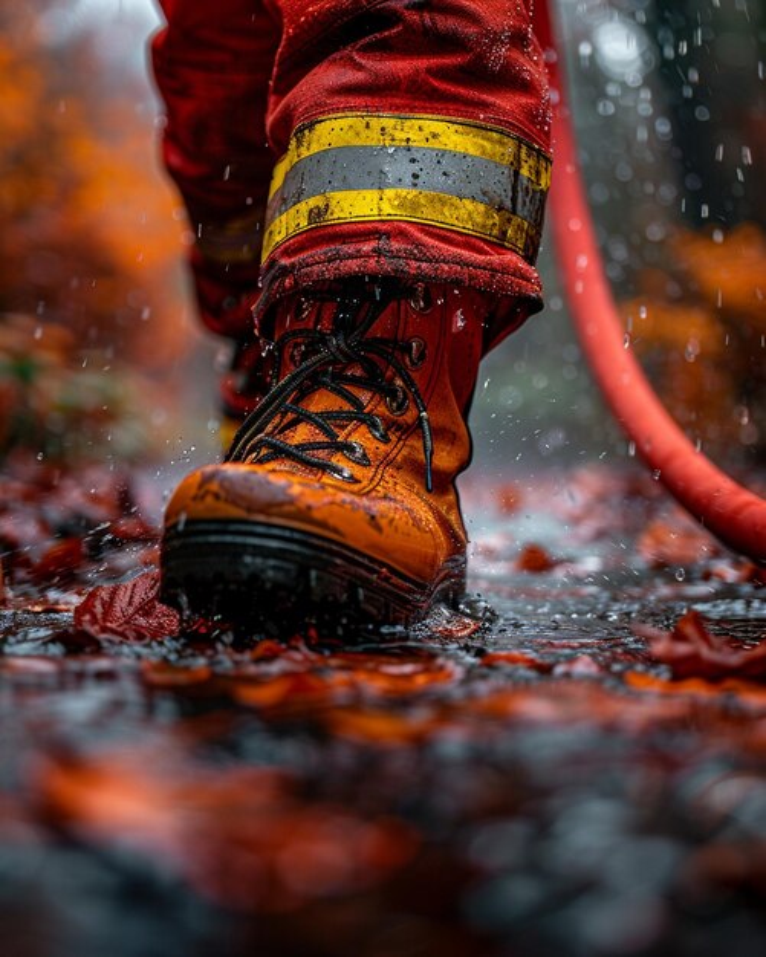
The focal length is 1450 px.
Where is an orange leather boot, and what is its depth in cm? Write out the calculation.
Location: (340, 467)
Opposite edges: (245, 622), (450, 289)
Apparent size = √((450 − 245)² + (622 − 289)²) = 391 px
Physical size ≈ 24.9 cm
Depth = focal length × physical size / apparent size = 1450 × 24.9 / 391 = 92.3 cm
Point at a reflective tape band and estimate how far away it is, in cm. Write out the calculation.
Location: (410, 179)
Opposite edges: (275, 173), (548, 185)
Apparent size = √((548 − 275)² + (185 − 173)²) = 273 px
Physical size ≈ 18.0 cm
Depth = focal length × physical size / apparent size = 1450 × 18.0 / 273 = 95.6 cm
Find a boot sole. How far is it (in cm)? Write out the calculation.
Location: (292, 580)
Opposite edges: (161, 564), (457, 601)
Apparent size = √((457 − 161)² + (601 − 564)²) = 298 px
Physical size ≈ 17.0 cm
Depth = focal length × physical size / apparent size = 1450 × 17.0 / 298 = 82.7 cm
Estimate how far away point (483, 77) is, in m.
0.978
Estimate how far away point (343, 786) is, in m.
0.603
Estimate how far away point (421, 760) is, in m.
0.624
